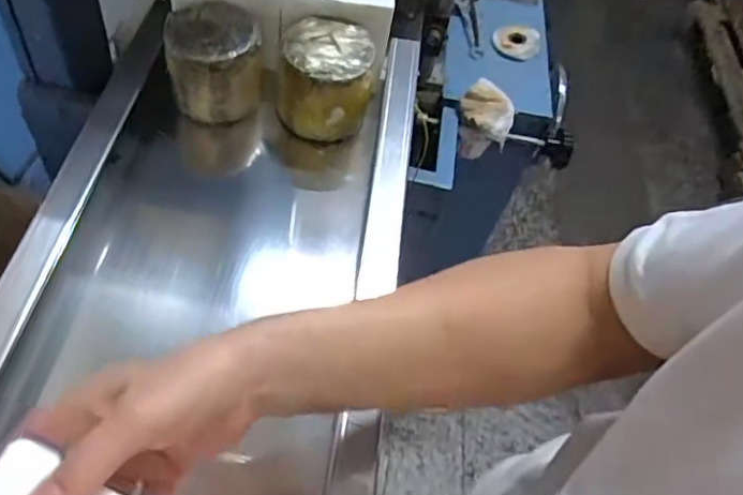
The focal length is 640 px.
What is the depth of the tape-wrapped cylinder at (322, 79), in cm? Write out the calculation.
Opposite edges: (328, 17), (328, 143)
Physical span ≈ 13.1 cm
Apparent span = 143 - 17 = 126 px
Distance from the camera = focal length · physical span / apparent span = 640 · 13.1 / 126 = 66.5 cm
